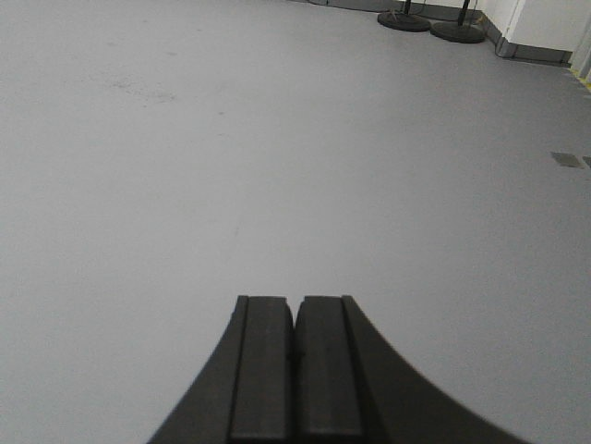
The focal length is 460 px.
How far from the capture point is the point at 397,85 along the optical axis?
8.045ft

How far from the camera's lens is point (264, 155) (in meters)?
1.774

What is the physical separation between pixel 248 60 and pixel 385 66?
78.7cm

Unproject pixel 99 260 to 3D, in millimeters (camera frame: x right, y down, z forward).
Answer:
(-541, 152, 1266)

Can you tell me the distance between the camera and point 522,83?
2.627 meters

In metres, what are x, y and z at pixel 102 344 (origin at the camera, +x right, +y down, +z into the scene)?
(-0.448, 0.322, 1.063)

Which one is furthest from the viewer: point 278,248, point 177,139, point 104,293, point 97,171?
point 177,139

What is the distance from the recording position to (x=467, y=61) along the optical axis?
2848 mm

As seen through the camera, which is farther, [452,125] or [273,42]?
[273,42]

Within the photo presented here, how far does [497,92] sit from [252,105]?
1.350m

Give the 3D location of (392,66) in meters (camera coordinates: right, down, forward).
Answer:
(0.560, -0.807, 2.673)

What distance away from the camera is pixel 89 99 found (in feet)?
6.572

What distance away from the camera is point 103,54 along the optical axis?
7.946 feet

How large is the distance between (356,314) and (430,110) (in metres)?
2.257

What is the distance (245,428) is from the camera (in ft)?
0.290

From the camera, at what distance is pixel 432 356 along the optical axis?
111.7 centimetres

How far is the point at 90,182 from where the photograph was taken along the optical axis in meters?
1.538

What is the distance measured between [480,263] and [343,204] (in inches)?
18.41

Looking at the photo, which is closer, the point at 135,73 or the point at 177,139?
the point at 177,139

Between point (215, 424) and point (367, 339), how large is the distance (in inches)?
1.63

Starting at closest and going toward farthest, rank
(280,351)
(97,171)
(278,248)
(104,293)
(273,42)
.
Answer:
(280,351)
(104,293)
(278,248)
(97,171)
(273,42)

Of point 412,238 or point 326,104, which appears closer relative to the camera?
point 412,238

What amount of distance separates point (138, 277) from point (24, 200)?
0.515m
